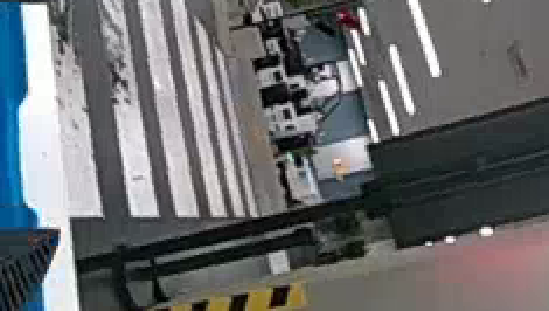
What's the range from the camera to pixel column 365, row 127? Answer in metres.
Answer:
11.31 m.
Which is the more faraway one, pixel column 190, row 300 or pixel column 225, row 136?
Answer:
Pixel column 225, row 136.
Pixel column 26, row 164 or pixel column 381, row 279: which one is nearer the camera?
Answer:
Pixel column 26, row 164.
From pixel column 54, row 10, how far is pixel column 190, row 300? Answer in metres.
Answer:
1.51 m.
